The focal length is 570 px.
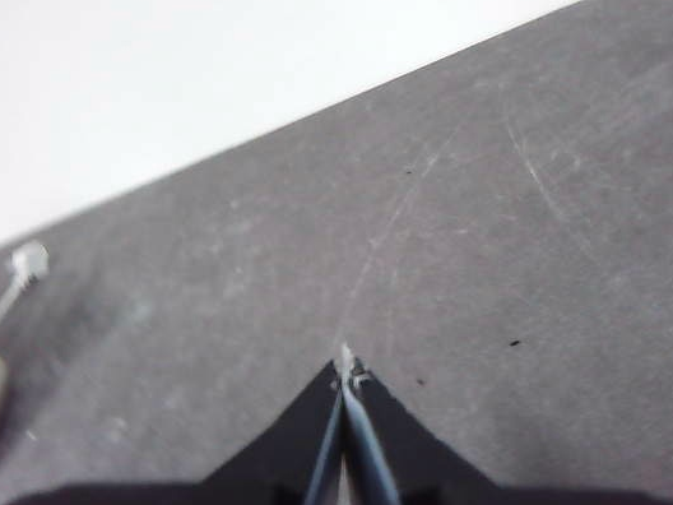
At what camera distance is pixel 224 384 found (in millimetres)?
359

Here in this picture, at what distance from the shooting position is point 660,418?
235mm

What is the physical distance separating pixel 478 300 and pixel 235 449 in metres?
0.16

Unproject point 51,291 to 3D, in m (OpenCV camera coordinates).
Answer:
(-0.288, 0.040, 0.588)

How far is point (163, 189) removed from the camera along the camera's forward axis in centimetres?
72.9

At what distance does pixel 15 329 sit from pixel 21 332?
0.57 inches

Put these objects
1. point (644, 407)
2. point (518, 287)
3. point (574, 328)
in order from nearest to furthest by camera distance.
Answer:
point (644, 407) < point (574, 328) < point (518, 287)

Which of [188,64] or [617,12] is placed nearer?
[617,12]

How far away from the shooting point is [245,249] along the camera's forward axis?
50.7cm

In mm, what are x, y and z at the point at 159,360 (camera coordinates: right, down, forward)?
(-125, 77, 409)

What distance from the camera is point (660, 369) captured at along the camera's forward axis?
25.5cm

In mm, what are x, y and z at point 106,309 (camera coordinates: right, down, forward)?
(-202, 50, 509)

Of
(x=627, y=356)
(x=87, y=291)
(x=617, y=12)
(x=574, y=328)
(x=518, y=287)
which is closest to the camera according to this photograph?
(x=627, y=356)

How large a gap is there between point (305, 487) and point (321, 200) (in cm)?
46.1

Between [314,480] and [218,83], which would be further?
[218,83]

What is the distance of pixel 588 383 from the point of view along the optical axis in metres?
0.26

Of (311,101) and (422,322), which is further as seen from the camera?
(311,101)

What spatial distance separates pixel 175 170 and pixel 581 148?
53.3cm

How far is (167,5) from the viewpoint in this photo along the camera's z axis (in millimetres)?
695

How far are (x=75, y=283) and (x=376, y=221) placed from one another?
1.056ft

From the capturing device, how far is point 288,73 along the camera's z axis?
0.75 metres

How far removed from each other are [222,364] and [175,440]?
60 millimetres

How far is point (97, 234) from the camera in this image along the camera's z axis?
679mm
